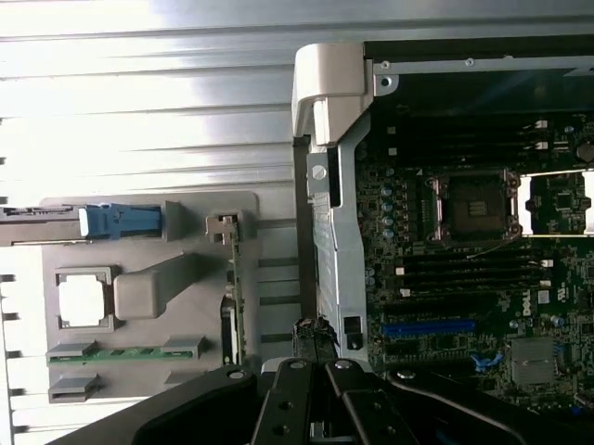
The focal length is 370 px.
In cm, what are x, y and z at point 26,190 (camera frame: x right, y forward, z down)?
(-27.5, 36.8, -3.7)

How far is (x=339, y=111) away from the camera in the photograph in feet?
0.686

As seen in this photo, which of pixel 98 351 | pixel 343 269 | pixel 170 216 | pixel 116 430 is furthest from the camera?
pixel 98 351

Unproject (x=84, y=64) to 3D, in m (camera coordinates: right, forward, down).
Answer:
(-0.213, 0.364, -0.164)

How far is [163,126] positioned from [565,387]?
49.2cm

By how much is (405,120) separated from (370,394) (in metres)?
0.310

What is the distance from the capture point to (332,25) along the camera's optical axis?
366 mm

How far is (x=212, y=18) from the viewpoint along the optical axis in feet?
1.194

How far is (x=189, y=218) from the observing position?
37.1cm

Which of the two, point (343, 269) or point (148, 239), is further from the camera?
point (148, 239)

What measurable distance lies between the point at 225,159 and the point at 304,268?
13.6cm

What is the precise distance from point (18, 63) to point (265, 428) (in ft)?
1.473

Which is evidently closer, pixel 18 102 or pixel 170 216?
pixel 170 216

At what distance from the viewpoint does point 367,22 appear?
1.203 ft

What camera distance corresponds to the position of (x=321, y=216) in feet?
0.900

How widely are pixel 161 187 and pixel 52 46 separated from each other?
17.8 centimetres

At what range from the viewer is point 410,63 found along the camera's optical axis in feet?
0.679

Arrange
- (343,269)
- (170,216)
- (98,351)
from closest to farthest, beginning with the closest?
(343,269) < (170,216) < (98,351)

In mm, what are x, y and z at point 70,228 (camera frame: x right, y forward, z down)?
(-136, 218, 1)

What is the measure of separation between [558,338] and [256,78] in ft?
1.339

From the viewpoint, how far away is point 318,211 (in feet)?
0.984

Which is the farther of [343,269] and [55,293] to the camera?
[55,293]

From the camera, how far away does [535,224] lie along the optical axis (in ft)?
1.190
